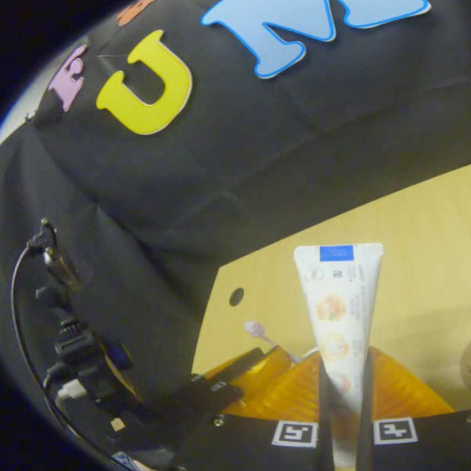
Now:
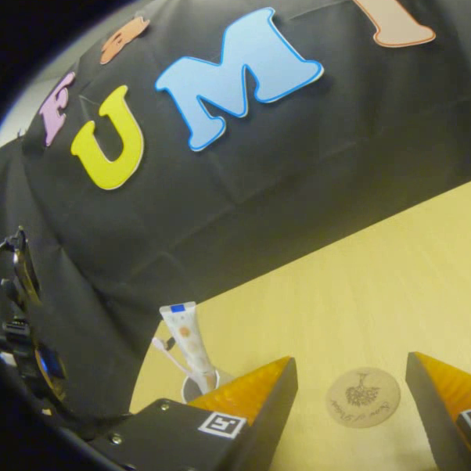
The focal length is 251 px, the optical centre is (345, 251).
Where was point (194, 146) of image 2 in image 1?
[262, 73]
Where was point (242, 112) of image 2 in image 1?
[328, 36]
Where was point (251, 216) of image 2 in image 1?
[338, 149]
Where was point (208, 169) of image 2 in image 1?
[282, 97]
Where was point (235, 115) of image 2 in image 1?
[318, 39]
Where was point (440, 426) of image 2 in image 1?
on the gripper
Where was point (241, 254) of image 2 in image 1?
[321, 192]
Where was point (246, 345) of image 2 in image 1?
hidden
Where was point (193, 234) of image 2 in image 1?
[262, 171]
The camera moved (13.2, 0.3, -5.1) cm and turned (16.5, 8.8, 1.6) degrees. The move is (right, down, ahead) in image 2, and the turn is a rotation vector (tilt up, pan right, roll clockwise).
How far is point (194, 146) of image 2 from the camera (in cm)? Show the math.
Same point in image 1: (262, 73)
Lens distortion: too large to triangulate
Estimated depth ≈ 48.0 cm
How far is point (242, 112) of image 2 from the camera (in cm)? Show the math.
Same point in image 1: (328, 36)
Lens distortion: too large to triangulate
Estimated depth ≈ 43.8 cm
